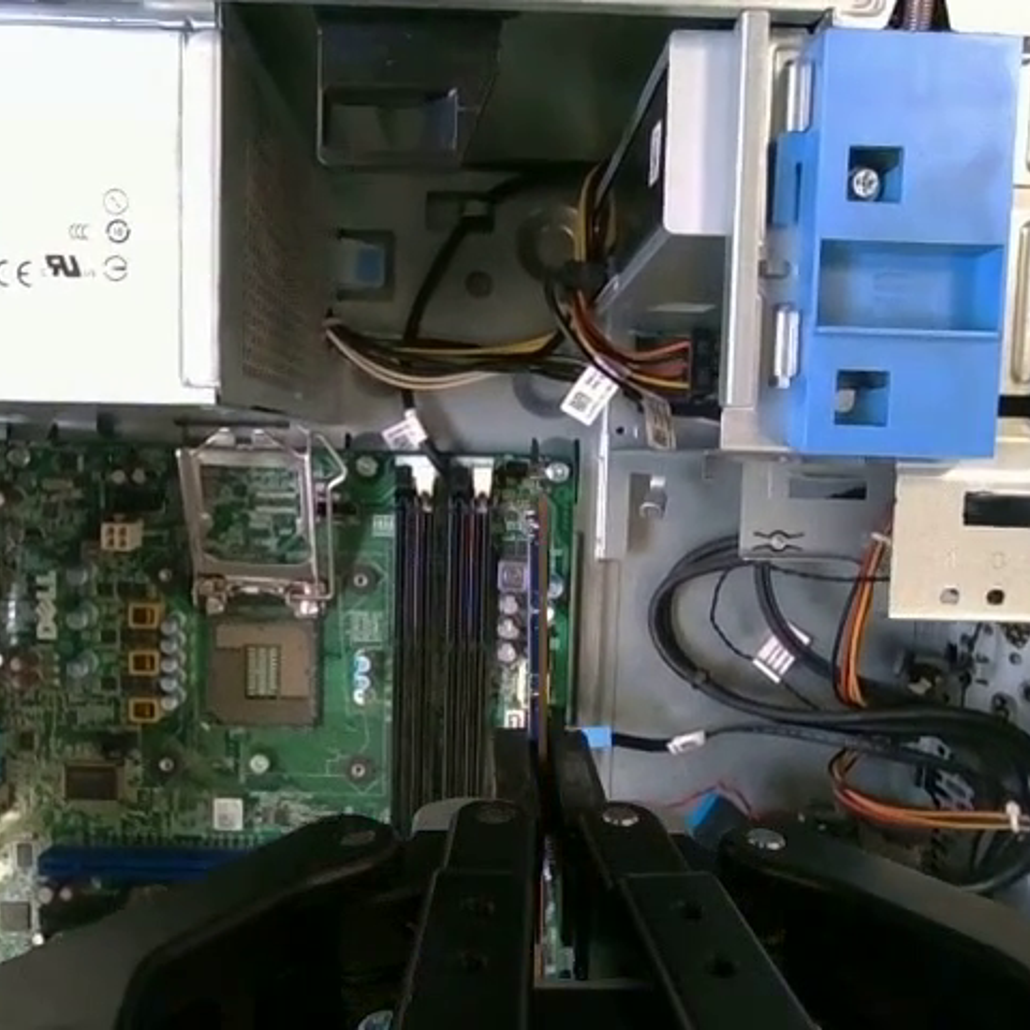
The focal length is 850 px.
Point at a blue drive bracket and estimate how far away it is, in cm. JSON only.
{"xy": [898, 239], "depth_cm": 16.5}
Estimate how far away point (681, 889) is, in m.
0.097
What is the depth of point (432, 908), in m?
0.092
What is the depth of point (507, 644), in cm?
31.6
